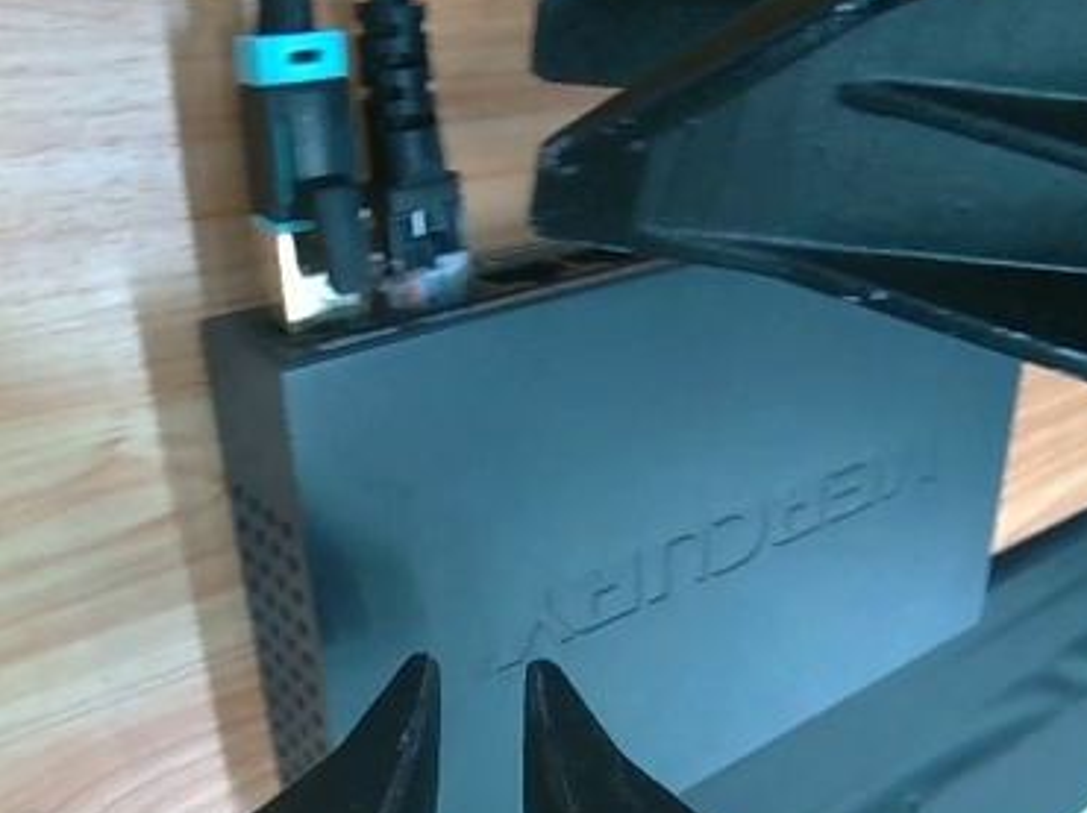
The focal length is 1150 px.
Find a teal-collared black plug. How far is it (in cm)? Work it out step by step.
Location: (295, 74)
Endpoints: (291, 32), (320, 321)
Span in the image = √((320 − 291)² + (321 − 32)²) = 290 px
Real span ≈ 3.3 cm
Depth = focal length × real span / span in the image = 1150 × 3.3 / 290 = 13.1 cm
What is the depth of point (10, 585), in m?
0.15
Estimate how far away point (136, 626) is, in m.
0.16
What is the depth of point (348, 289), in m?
0.14
